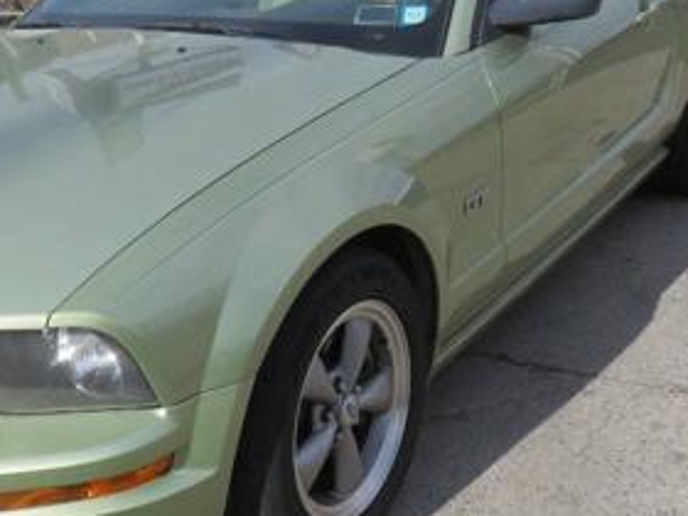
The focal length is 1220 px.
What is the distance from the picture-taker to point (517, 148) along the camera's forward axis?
3387mm

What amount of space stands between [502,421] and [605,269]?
4.26 ft

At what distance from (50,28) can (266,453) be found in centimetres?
190

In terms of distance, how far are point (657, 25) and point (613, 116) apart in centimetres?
58

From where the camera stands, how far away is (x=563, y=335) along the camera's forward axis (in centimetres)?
414

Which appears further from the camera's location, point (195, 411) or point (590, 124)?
point (590, 124)

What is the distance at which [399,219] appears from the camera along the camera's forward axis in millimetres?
2806

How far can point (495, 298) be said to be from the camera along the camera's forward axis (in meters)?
3.47

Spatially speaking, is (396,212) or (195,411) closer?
(195,411)

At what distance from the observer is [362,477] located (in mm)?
2965

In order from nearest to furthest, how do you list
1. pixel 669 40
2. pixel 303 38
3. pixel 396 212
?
pixel 396 212, pixel 303 38, pixel 669 40

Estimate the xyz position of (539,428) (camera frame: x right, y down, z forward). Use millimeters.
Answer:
(548, 477, 3543)

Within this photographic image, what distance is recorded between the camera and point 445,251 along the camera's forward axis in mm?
3054

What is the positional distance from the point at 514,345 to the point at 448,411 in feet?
1.70

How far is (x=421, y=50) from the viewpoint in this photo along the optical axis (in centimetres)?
325

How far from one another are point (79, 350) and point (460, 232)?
4.00 feet

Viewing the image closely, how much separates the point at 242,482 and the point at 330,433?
0.36 metres

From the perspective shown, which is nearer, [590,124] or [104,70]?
[104,70]

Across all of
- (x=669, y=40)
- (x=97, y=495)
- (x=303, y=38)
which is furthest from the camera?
(x=669, y=40)

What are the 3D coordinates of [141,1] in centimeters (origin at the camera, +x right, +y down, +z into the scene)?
(-64, -81, 380)

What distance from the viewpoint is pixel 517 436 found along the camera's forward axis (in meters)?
3.51

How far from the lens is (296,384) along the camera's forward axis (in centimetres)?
255

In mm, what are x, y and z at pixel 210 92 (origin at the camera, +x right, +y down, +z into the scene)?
(-329, -407, 2965)
